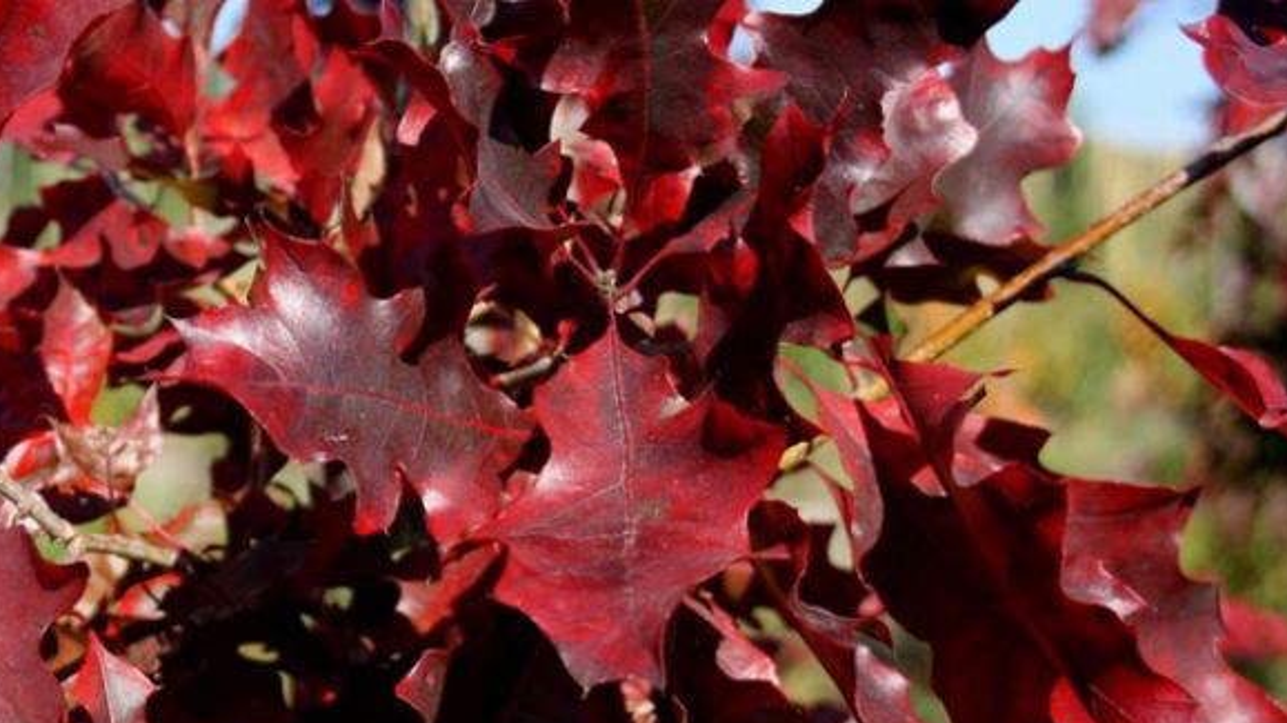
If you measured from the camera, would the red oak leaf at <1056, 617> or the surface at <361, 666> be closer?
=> red oak leaf at <1056, 617>
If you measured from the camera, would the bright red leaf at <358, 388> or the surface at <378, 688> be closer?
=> bright red leaf at <358, 388>
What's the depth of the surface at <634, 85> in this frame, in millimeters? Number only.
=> 679
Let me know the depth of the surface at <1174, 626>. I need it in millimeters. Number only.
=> 696
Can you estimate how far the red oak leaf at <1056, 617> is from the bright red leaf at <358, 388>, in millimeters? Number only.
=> 184
